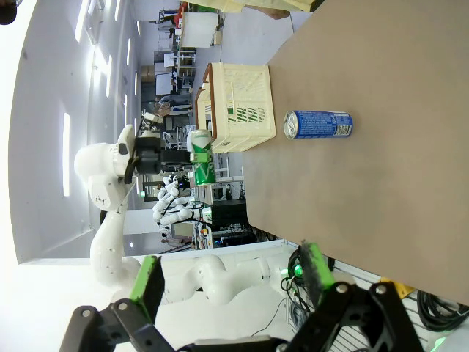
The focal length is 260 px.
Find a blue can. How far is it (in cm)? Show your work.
Location: (319, 123)
Edges: (318, 111), (318, 138)
Size in pixels = 138 - 111 = 27 px
Physical size: about 5.0 cm
Depth = focal length * physical size / size in pixels = 260 * 5.0 / 27 = 48.1 cm
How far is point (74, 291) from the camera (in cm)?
159.1
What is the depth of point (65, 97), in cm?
282.7
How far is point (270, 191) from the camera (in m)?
0.917
